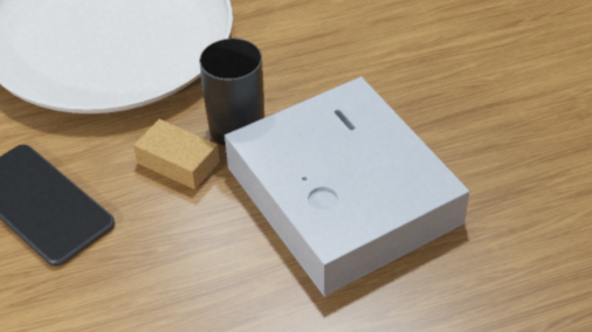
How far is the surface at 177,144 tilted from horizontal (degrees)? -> about 0°
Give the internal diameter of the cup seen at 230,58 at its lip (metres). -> about 0.06 m
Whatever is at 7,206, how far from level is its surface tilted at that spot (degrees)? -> about 0°
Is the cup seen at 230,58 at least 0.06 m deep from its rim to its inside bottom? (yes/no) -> yes
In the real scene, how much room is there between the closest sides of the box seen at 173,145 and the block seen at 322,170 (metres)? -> about 0.01 m
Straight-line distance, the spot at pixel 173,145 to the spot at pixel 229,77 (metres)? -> about 0.09 m
